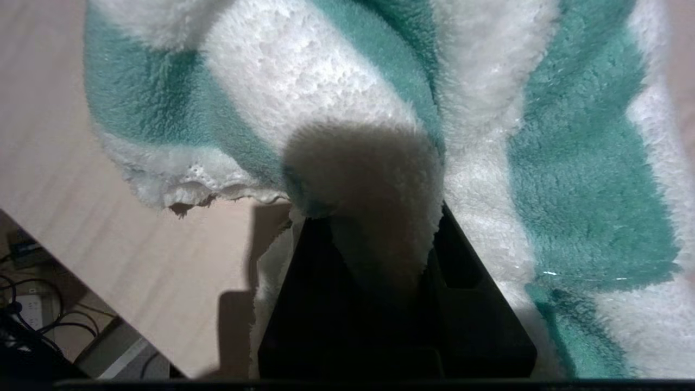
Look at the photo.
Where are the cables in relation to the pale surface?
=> Past its edge, at the lower left
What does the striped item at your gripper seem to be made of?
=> Soft, fluffy fabric
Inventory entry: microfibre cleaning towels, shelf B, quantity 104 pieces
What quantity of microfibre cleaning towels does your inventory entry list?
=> 104 pieces
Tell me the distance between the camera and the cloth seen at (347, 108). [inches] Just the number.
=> 3.2
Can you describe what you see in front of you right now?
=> A fluffy green and white striped cloth is bunched up at my black gripper, above a pale wood-look surface. Past the edge of that surface, at the lower left, there are some dark cables and other items in shadow.
